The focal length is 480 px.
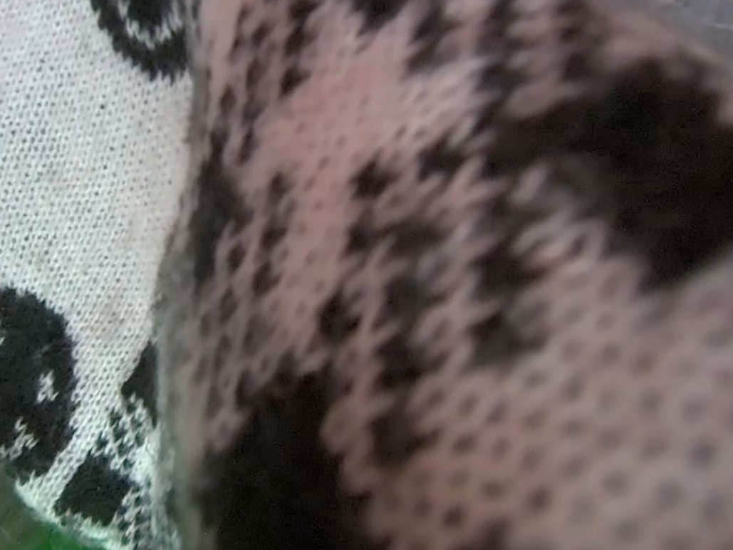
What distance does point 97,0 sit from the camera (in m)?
0.134

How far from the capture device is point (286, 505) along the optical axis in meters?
0.053

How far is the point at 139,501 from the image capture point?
16.5cm

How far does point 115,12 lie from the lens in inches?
5.31

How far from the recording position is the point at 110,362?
6.33 inches

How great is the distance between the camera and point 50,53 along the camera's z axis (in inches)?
5.47

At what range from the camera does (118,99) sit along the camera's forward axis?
0.143 metres

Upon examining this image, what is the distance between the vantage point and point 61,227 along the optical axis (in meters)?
0.151

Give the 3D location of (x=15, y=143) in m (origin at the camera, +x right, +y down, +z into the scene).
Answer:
(-0.116, -0.041, 0.142)

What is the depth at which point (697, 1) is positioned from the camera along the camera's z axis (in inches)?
6.26
